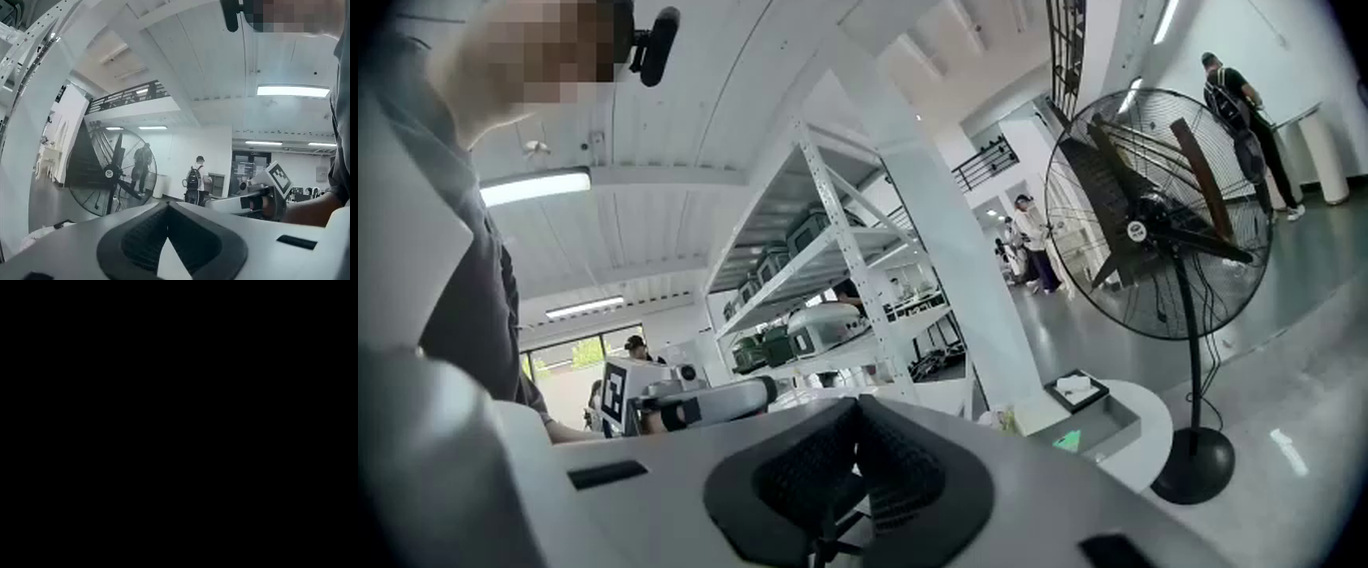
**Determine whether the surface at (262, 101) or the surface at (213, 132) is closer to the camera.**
surface at (262, 101)

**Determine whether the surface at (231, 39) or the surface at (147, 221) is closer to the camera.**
surface at (147, 221)

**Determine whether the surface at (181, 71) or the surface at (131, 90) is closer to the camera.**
surface at (181, 71)

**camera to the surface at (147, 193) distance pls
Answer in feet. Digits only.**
3.2

